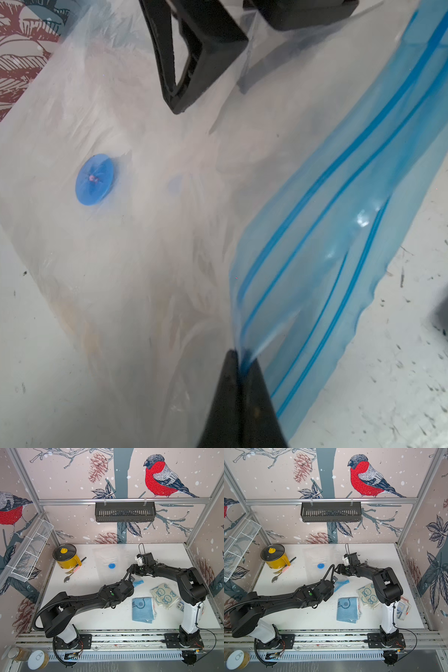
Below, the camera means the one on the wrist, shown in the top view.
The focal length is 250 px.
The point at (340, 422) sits 6 inches from the camera.
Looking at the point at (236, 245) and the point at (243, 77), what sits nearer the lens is the point at (236, 245).
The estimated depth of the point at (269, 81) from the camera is 8 inches.
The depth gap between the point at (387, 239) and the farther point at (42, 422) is 4 inches.
